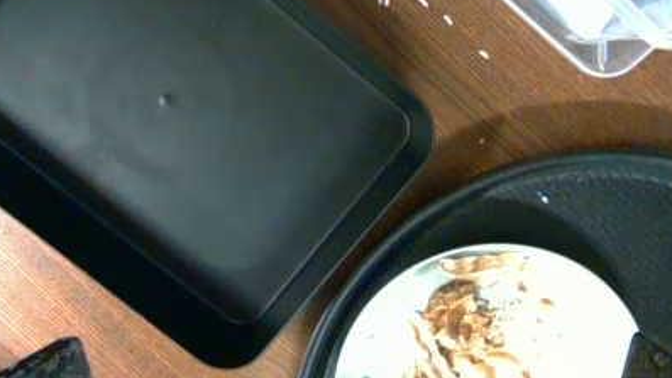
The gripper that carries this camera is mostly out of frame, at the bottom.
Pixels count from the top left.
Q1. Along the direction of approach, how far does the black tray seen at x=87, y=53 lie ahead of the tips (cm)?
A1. The along-axis distance from the fingertips to the black tray seen at x=87, y=53 works out to 24.9 cm.

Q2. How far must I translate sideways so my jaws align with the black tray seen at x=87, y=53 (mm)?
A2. To be in line with the black tray seen at x=87, y=53, the fingertips should slide 162 mm to the left.

